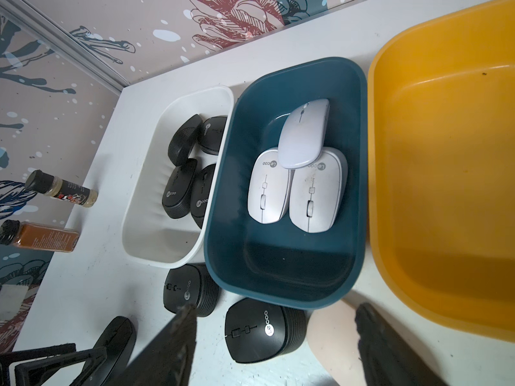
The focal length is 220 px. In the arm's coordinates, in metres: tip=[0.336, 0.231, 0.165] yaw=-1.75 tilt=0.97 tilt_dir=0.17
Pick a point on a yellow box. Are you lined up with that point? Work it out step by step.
Yellow box: pixel (471, 167)
Going straight down, the gripper lands at: (328, 306)
Offset right in the image ≈ 0.134 m
Offset up in the image ≈ 0.114 m
Image right, in the arm's axes = (cos(yaw), sin(yaw)) = (cos(-1.75), sin(-1.75)) = (-0.178, -0.984)
Image up, in the arm's axes = (-sin(yaw), cos(yaw)) = (0.984, -0.178)
Move = offset right × image right + offset up × image up = 0.134 × (-0.178, -0.984) + 0.114 × (0.984, -0.178) = (0.088, -0.152) m
New position = tip + move = (0.336, 0.231) + (0.088, -0.152) = (0.424, 0.079) m
Length of the move = √(0.088² + (-0.152)²) = 0.176 m
Lined up (within 0.02 m)? 0.176 ≥ 0.02, so no
